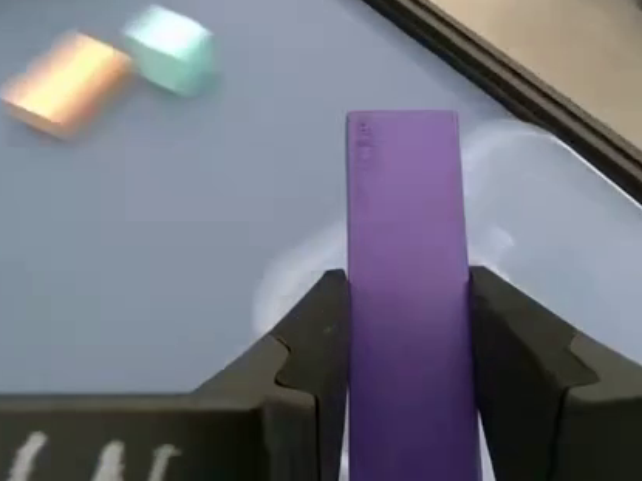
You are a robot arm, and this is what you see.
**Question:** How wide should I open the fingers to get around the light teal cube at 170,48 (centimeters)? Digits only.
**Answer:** 5

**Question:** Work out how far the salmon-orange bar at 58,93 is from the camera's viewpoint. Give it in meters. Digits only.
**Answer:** 0.26

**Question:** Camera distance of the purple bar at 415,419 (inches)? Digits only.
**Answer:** 4

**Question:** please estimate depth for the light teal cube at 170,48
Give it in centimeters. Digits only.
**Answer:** 28

